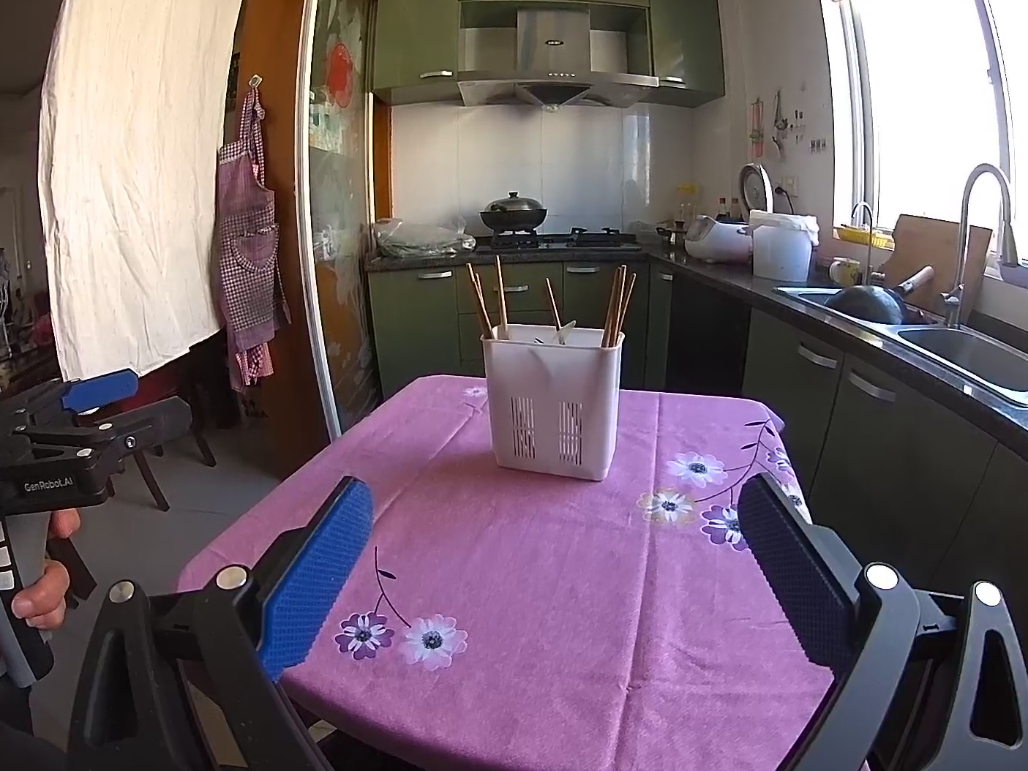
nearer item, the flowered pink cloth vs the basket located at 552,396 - the flowered pink cloth
